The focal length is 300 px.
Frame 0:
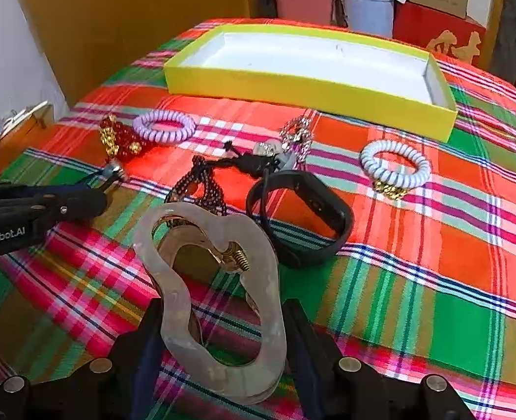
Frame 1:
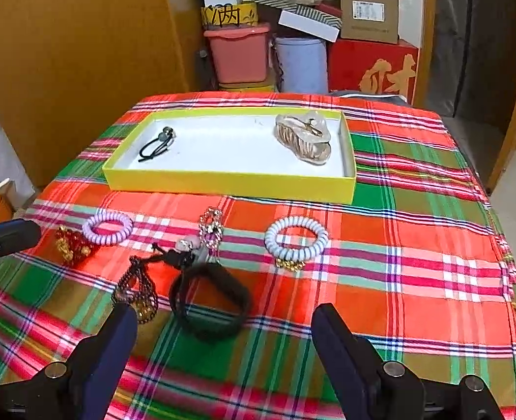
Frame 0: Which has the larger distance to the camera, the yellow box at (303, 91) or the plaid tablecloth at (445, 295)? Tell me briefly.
The yellow box.
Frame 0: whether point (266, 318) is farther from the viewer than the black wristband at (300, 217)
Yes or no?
no
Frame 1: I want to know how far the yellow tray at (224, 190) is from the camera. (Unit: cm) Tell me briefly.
Around 31.1cm.
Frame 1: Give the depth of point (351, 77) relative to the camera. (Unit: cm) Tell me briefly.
About 111.4cm.
